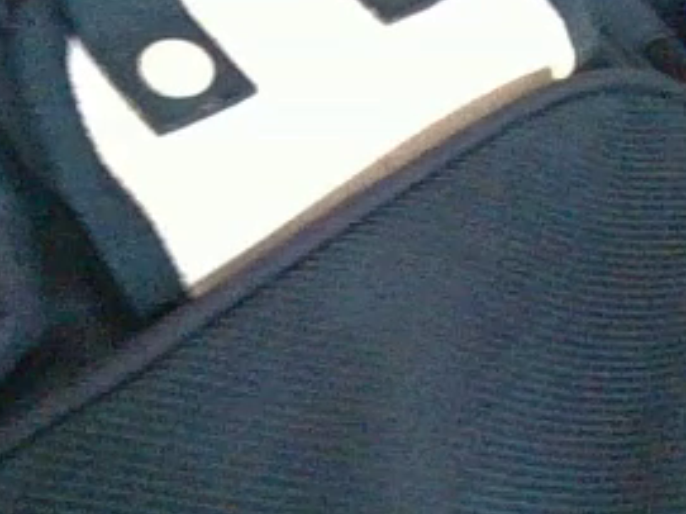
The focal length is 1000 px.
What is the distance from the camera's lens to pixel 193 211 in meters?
0.188

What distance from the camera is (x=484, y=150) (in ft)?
0.650

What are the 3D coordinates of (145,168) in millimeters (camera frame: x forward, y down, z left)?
(190, -16, 37)

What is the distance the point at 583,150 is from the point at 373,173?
1.71 inches

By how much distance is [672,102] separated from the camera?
0.214m

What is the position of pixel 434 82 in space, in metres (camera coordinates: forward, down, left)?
(0.214, -0.037, -0.019)

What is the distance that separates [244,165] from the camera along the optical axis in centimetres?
19.4

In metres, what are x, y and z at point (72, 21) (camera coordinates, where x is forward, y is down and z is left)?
(0.199, -0.046, 0.053)

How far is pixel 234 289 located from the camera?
175 millimetres

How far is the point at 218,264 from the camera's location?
185 mm

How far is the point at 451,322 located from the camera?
0.599ft

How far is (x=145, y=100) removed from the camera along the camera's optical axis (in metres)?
0.195

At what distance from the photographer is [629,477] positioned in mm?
177

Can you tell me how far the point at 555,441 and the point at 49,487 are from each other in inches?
3.41
